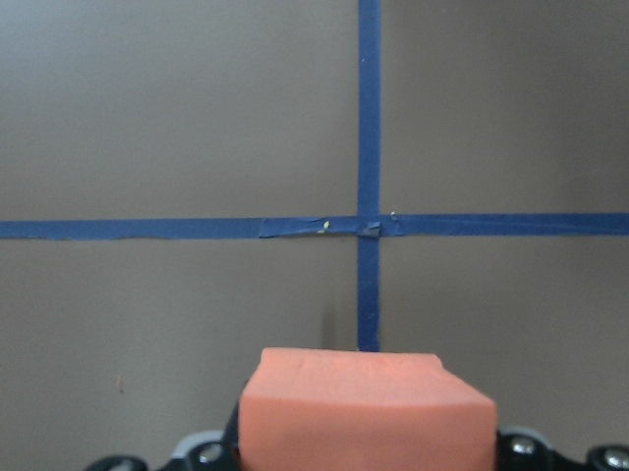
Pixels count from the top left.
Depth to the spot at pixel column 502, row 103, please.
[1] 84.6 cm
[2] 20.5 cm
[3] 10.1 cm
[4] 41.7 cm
[2] 20.5 cm
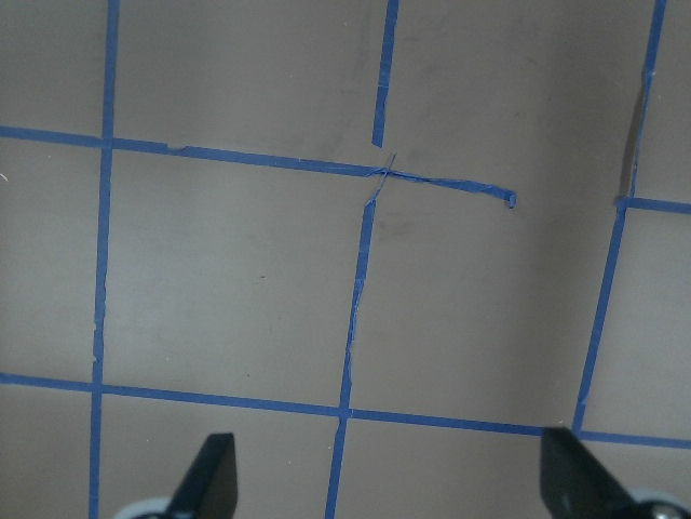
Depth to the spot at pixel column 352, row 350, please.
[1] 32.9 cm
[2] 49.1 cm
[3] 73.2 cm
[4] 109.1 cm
[2] 49.1 cm
